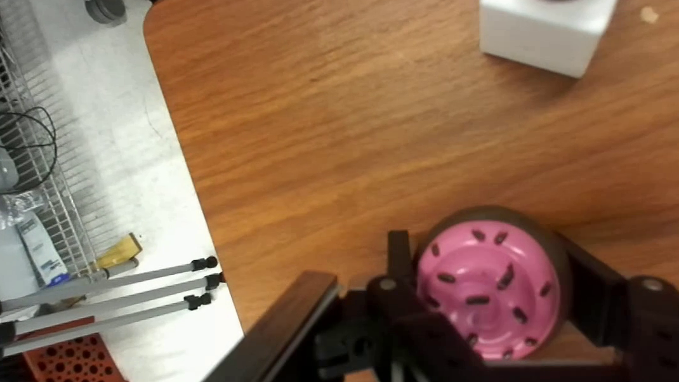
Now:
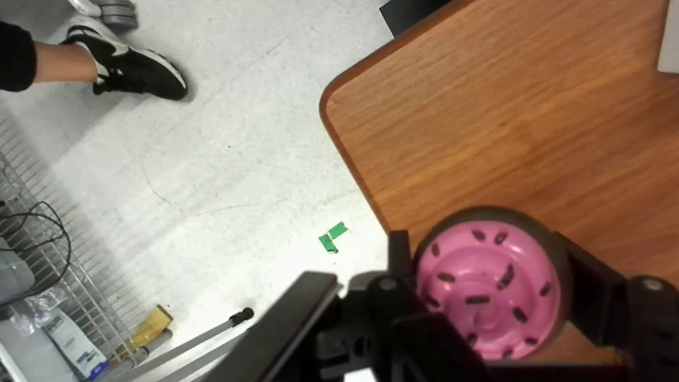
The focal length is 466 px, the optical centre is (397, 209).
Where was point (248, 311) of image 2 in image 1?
[211, 260]
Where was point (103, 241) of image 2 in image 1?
[93, 159]
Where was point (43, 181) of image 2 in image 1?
[51, 88]
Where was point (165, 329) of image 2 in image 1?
[133, 258]
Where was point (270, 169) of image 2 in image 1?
hidden
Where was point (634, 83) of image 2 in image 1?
[457, 61]
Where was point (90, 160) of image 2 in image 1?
[97, 78]
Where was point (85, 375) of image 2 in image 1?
[46, 282]
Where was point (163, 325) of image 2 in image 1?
[131, 254]
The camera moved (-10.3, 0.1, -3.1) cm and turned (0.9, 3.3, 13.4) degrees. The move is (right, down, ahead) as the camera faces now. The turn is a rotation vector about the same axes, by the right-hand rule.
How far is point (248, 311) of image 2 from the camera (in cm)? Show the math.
Same point in image 1: (211, 260)
Lens distortion: small
Corrected for the turn = (211, 260) rotated by (-0.9, -3.3, -13.4) degrees = (197, 315)
Parallax in x = 197 - 248 = -51 px
Pixels from centre = 197 - 397 = -200 px
Depth = (focal length · move right - pixels from centre · move ahead) / parallax = (466 · (-10.3) - (-200) · (-3.1)) / (-51) = (-4799.8 - 620) / (-51) = -5419.8 / (-51) = 106.3 cm
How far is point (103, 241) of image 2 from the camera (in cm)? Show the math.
Same point in image 1: (93, 159)
Lens distortion: small
Corrected for the turn = (93, 159) rotated by (-0.9, -3.3, -13.4) degrees = (51, 242)
Parallax in x = 51 - 103 = -52 px
Pixels from centre = 51 - 397 = -346 px
Depth = (focal length · move right - pixels from centre · move ahead) / parallax = (466 · (-10.3) - (-346) · (-3.1)) / (-52) = (-4799.8 - 1072.6) / (-52) = -5872.4 / (-52) = 112.9 cm
